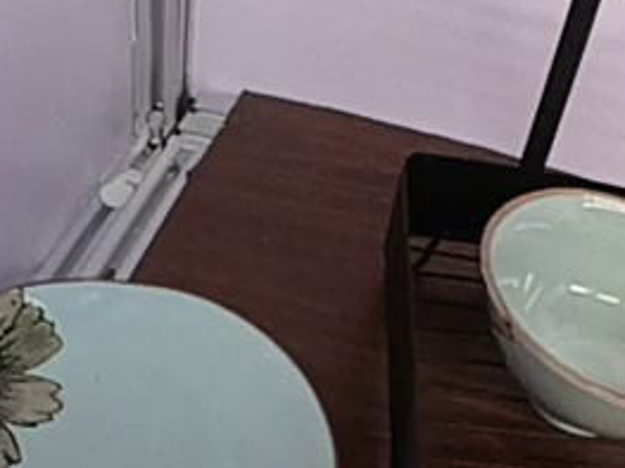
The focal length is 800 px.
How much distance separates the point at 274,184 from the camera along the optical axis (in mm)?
451

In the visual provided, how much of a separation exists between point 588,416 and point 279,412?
0.12 meters

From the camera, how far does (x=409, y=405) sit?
10.30 inches

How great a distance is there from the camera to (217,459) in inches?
11.80

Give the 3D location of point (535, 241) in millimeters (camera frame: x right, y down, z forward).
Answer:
(92, 1, 322)

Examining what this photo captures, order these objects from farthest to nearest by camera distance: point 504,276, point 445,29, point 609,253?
point 445,29 > point 609,253 > point 504,276

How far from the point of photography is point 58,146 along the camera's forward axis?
0.42 m

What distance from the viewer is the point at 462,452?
321 millimetres

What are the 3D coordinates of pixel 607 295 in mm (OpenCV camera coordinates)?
(125, 23, 324)

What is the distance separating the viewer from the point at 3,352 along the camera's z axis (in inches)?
12.67

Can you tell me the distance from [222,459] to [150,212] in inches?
7.34

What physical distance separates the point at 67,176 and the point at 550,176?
261mm

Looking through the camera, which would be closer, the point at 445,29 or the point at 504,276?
the point at 504,276

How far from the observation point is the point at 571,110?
0.49m

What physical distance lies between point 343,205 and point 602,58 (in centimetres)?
18.9

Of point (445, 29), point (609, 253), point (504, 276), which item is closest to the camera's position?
point (504, 276)

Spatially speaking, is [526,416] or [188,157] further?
[188,157]

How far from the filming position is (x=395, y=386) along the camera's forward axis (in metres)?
0.30

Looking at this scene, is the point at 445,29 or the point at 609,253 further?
the point at 445,29

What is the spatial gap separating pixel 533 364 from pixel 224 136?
0.899 feet

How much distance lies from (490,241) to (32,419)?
194 mm

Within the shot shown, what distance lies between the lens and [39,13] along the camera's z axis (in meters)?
0.37

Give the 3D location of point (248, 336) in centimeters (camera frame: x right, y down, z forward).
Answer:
(-2.7, 4.3, 33.1)
